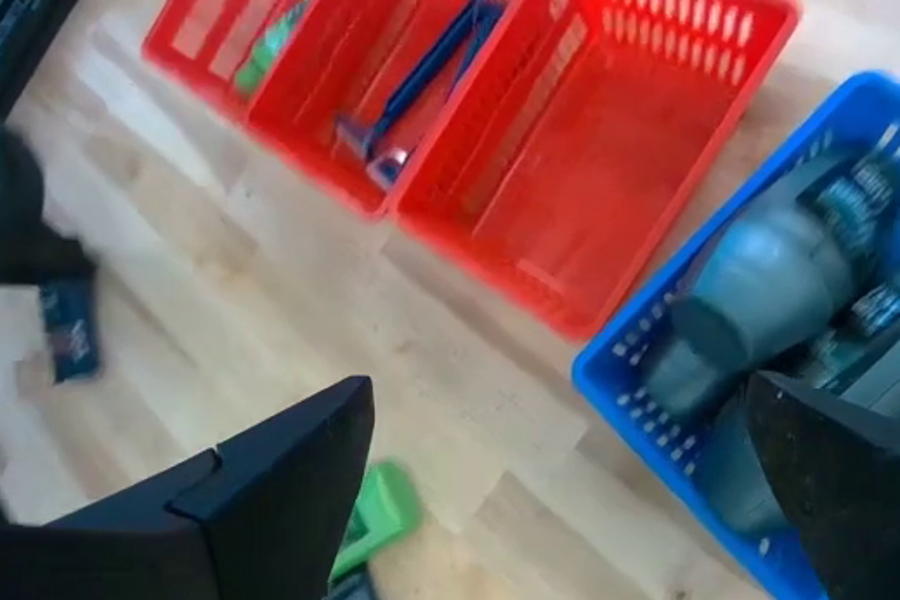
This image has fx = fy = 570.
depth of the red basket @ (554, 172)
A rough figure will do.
around 29 centimetres
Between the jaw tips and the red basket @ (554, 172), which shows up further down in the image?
the jaw tips
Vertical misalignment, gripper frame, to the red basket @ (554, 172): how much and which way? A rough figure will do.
up 2 centimetres
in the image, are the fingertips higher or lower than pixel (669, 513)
higher
